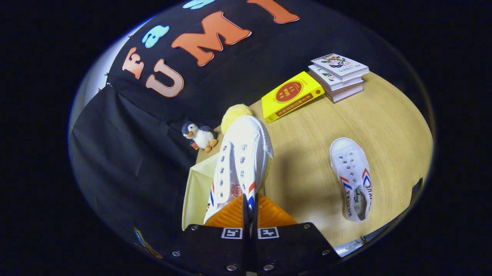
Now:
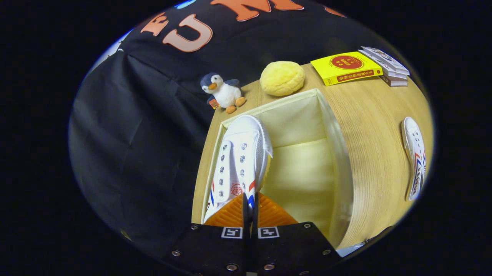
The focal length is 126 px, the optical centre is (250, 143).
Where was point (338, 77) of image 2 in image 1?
[277, 113]
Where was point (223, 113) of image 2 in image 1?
[203, 152]
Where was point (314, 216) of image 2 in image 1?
hidden
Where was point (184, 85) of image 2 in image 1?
[173, 126]
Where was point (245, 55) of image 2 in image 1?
[213, 99]
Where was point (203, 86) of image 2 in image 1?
[183, 134]
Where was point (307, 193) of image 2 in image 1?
hidden
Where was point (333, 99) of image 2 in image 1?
[272, 135]
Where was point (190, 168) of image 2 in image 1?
hidden
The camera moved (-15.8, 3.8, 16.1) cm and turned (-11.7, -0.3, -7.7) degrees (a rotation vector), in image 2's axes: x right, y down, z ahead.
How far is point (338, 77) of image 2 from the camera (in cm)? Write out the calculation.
Same point in image 1: (277, 113)
Lens distortion: too large to triangulate
Depth by eye ≈ 28.5 cm
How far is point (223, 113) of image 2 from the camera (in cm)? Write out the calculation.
Same point in image 1: (203, 152)
Lens distortion: too large to triangulate
Depth by eye ≈ 61.5 cm
